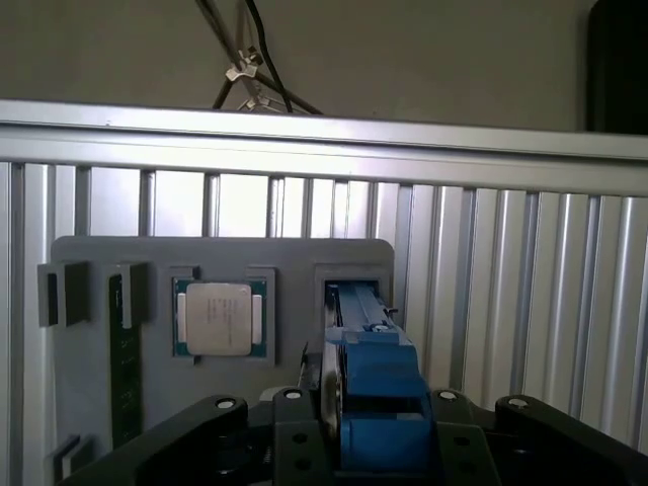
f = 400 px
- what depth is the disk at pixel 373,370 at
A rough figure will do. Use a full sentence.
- The disk at pixel 373,370 has a depth from the camera of 11cm.
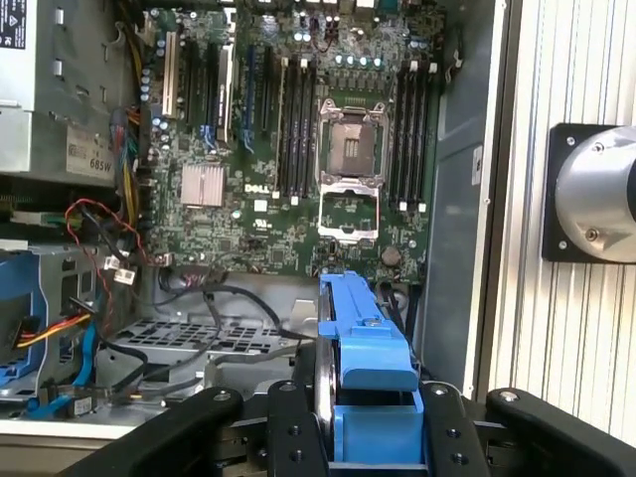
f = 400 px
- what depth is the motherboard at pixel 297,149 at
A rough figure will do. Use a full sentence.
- The motherboard at pixel 297,149 has a depth from the camera of 43cm.
